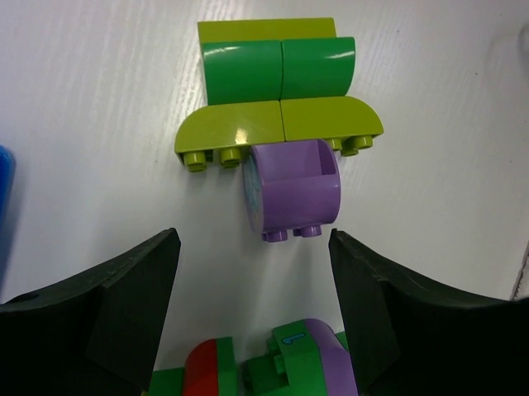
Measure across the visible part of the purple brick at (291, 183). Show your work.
Real size ~ 4.4 cm
Edge pixels: (287, 142), (297, 235)
Apparent size = sqrt((297 - 287)**2 + (235 - 142)**2) = 94 px
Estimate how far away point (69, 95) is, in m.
0.16
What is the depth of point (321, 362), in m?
0.17
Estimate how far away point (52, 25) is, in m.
0.15
